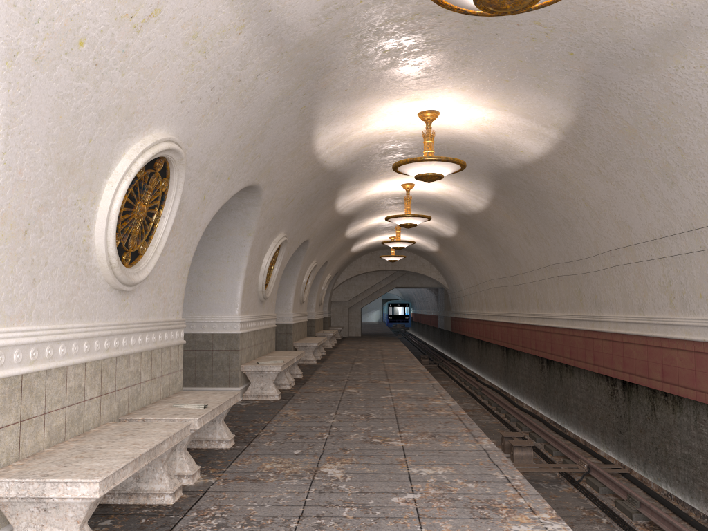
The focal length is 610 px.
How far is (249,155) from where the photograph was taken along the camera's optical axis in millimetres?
6594

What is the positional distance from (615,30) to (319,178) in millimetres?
5418

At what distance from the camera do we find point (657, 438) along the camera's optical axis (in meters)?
8.06

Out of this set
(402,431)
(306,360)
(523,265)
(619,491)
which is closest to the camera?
(402,431)

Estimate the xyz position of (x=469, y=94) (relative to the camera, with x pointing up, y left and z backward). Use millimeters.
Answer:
(2127, -1431, -7620)

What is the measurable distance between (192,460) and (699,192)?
5473mm

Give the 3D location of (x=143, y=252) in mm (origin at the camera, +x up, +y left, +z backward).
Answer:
(103, 1702, -4957)

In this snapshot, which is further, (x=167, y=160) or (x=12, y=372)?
(x=167, y=160)

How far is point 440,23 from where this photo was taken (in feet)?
18.9

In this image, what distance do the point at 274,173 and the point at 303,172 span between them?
1.12 m

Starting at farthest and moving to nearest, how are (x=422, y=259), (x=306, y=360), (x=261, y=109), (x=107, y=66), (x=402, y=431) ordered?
(x=422, y=259) > (x=306, y=360) > (x=402, y=431) > (x=261, y=109) > (x=107, y=66)

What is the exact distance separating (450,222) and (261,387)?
30.2 ft

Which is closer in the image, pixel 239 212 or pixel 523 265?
pixel 239 212

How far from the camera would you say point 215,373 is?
8907mm

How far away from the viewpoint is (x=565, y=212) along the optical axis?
9803 millimetres

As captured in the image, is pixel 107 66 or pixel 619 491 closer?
pixel 107 66

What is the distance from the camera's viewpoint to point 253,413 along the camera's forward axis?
778 cm

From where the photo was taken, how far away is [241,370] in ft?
29.4

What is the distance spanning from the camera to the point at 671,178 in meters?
6.56

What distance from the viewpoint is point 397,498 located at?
430 cm

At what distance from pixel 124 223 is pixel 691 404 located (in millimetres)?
6571

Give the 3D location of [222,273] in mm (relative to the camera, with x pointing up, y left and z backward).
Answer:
(-116, 1926, -8967)

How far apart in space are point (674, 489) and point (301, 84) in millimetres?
6610
